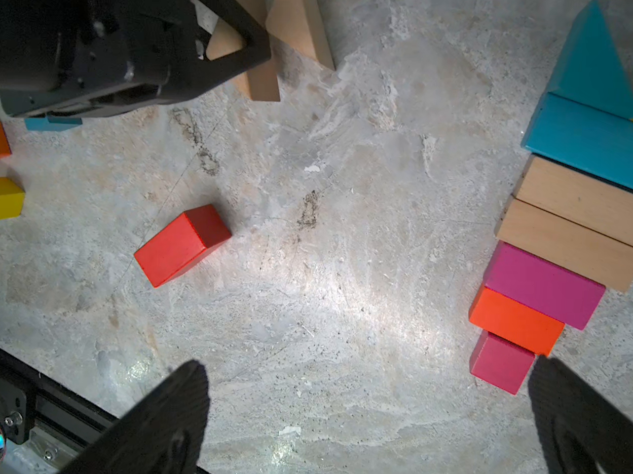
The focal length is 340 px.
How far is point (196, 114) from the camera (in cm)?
25.3
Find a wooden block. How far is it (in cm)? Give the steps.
Pixel: (569, 247)
Edge pixels: (562, 266), (580, 225)
Size in pixels = √((580 - 562)² + (266 - 225)²) = 45 px
True size ≈ 2.4 cm
Distance = focal length × true size / size in pixels = 340 × 2.4 / 45 = 18.1 cm
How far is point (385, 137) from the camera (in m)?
0.225
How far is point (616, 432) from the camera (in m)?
0.070
